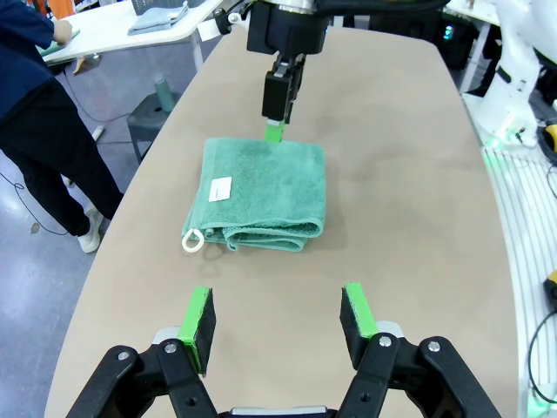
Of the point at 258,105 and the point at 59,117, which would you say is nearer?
the point at 258,105

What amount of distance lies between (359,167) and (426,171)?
114 mm

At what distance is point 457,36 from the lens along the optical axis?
5.133 ft

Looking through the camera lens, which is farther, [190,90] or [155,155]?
[190,90]

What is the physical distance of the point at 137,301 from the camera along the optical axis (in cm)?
36.6

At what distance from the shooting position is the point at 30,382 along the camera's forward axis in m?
1.020

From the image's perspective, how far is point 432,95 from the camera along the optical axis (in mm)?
590

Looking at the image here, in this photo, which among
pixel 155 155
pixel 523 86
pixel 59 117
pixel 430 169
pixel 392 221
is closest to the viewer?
pixel 392 221

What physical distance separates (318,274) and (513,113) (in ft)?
2.308

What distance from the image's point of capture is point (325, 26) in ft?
1.038

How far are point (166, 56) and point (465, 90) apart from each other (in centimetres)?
244.6

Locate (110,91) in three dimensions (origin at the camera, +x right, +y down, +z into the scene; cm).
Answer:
(-139.7, -104.3, 226.2)

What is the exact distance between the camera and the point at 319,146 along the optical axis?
0.455 metres

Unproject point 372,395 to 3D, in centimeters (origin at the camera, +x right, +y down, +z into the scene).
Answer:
(2.5, 4.8, 7.1)

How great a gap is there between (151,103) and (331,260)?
1.320 m

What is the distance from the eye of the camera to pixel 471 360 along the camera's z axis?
0.303 m

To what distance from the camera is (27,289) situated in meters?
1.295

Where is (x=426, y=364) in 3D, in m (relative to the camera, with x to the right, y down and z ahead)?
(0.047, 0.047, 0.085)

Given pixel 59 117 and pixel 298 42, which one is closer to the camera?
pixel 298 42

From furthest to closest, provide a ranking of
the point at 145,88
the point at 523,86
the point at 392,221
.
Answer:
the point at 145,88 → the point at 523,86 → the point at 392,221

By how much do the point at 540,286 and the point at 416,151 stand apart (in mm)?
401

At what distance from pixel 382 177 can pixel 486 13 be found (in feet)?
5.175

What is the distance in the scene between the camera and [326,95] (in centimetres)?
58.5
